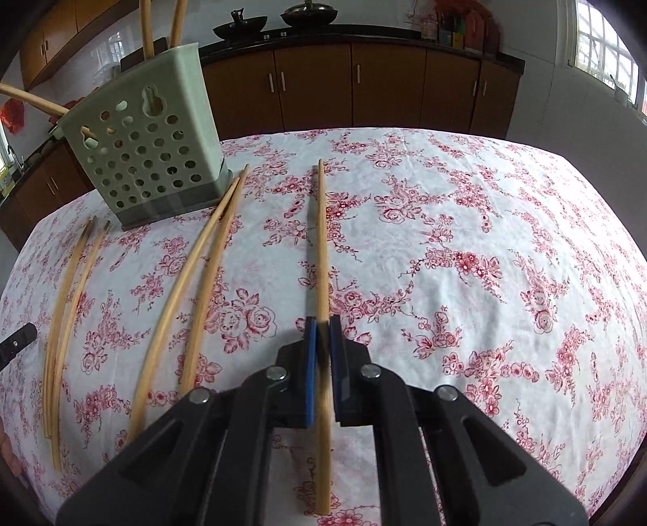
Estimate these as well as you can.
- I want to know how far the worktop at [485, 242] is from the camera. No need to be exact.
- 16 centimeters
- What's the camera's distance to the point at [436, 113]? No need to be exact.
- 116 centimeters
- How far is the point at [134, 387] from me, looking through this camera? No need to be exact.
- 11 centimeters
